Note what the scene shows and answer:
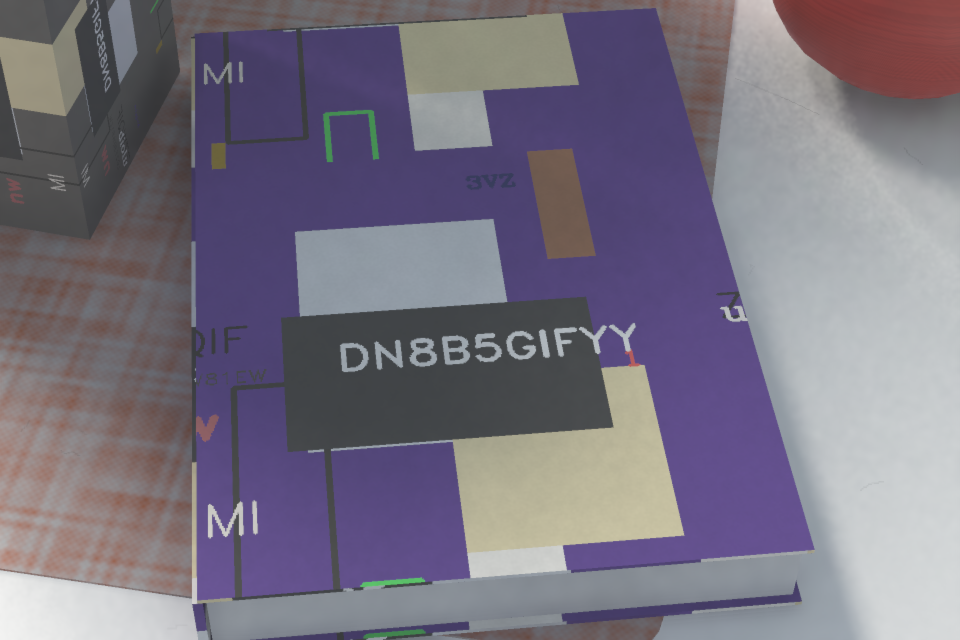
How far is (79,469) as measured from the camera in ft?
1.29

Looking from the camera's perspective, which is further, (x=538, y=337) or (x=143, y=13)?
(x=143, y=13)

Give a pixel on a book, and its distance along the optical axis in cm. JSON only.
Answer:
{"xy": [468, 338], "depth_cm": 39.6}

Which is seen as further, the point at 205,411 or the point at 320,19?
the point at 320,19

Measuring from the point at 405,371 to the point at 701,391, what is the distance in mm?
63

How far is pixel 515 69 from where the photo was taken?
0.46 m

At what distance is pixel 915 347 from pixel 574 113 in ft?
0.33

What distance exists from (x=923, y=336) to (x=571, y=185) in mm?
90

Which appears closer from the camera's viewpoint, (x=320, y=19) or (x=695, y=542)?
(x=695, y=542)

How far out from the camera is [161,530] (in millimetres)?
382

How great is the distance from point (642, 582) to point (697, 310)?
69 mm

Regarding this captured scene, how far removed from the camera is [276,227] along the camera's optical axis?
16.53 inches

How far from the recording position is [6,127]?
0.42m

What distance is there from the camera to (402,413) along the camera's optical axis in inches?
15.01

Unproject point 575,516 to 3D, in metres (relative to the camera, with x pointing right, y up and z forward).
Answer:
(0.019, -0.039, 0.363)

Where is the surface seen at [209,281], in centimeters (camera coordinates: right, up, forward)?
(-6.1, 0.9, 40.7)

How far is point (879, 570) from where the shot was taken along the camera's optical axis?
0.38 meters

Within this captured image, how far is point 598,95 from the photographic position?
45.5cm
